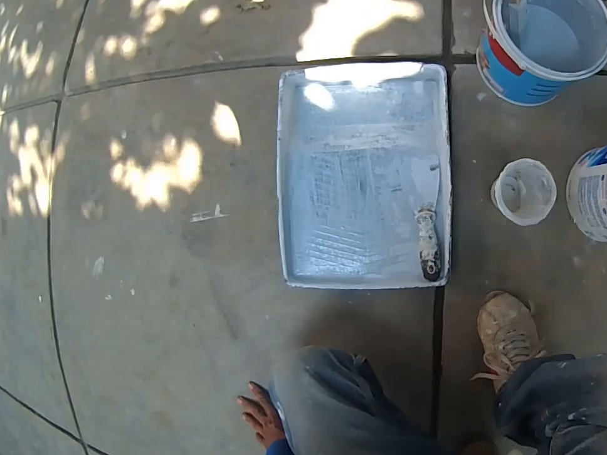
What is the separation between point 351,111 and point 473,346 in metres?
0.47

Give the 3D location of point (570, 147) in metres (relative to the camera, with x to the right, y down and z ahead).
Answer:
(0.451, -0.140, 0.540)

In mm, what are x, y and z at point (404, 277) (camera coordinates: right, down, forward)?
(160, 81, 606)

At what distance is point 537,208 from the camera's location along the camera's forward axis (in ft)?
1.58

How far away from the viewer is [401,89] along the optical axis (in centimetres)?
62.4

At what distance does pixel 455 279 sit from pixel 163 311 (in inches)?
23.21

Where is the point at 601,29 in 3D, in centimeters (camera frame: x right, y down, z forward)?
(40.7, -29.3, 37.9)

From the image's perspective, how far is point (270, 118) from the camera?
694 mm

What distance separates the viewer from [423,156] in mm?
594

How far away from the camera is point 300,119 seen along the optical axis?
0.67 m

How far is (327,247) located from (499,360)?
1.117 feet

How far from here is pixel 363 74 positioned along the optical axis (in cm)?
63.1

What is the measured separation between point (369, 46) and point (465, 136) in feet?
0.79

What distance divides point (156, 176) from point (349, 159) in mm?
414

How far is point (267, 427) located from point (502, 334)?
0.45 metres

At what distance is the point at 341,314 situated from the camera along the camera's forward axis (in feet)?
2.20

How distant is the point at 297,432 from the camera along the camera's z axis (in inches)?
19.54

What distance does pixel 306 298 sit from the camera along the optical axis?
680mm
